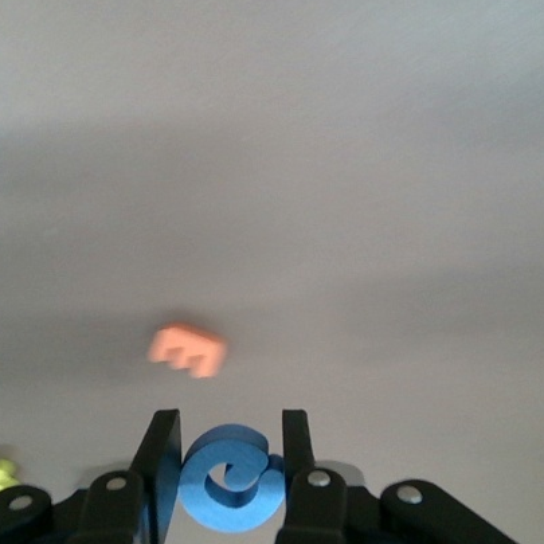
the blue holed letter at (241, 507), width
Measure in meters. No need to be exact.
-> 0.03 meters.
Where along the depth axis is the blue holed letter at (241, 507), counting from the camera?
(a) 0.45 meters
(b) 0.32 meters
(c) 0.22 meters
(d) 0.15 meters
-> d
